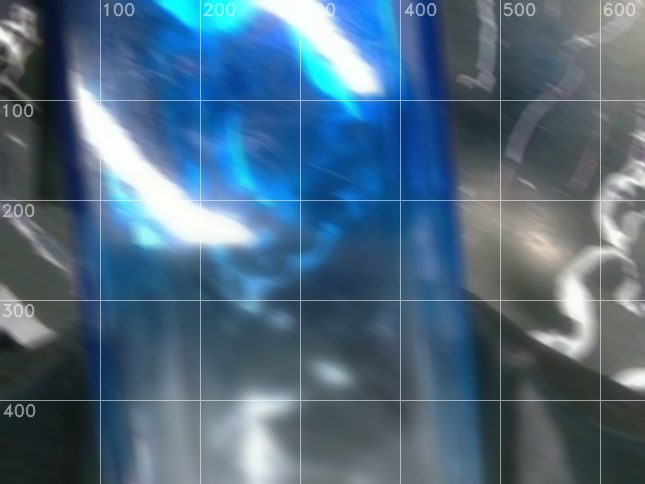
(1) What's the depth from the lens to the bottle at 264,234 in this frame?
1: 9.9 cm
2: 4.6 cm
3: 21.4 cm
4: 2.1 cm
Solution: 1
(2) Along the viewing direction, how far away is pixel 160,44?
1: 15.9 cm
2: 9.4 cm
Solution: 2
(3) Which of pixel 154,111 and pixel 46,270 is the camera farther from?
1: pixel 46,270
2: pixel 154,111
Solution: 1
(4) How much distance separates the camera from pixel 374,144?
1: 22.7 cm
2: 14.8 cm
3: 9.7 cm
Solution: 3
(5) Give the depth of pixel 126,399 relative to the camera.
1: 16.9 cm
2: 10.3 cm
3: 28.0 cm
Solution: 2
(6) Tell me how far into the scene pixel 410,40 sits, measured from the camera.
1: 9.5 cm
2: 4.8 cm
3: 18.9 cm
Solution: 1
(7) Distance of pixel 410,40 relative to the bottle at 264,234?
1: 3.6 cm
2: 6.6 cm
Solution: 1
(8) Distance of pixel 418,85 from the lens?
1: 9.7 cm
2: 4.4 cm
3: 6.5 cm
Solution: 1
